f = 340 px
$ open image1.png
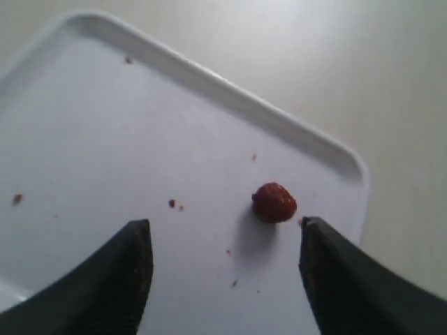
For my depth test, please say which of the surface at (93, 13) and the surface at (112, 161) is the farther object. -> The surface at (93, 13)
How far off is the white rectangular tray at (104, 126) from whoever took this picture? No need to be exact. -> Roughly 229 mm
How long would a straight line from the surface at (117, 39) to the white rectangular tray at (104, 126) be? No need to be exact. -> Roughly 72 mm
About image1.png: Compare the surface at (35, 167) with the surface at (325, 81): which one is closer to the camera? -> The surface at (35, 167)
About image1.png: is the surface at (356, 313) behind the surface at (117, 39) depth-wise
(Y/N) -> N
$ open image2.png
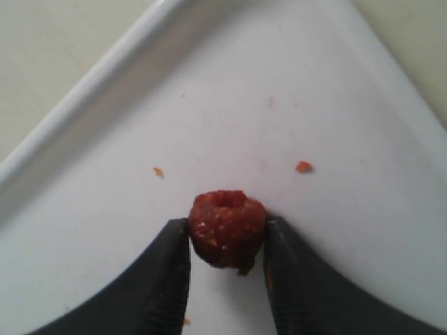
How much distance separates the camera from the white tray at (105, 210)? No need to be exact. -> Roughly 150 mm
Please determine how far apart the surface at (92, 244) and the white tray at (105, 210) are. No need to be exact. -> Roughly 19 mm
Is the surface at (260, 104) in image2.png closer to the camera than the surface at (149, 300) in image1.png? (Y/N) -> Y
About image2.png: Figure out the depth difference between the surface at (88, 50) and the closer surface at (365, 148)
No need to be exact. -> Roughly 29 mm
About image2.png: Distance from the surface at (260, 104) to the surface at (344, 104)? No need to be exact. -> Roughly 27 mm
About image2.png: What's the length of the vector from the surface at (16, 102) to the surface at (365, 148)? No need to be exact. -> Roughly 146 mm
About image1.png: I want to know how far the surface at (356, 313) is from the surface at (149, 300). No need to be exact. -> Roughly 147 mm
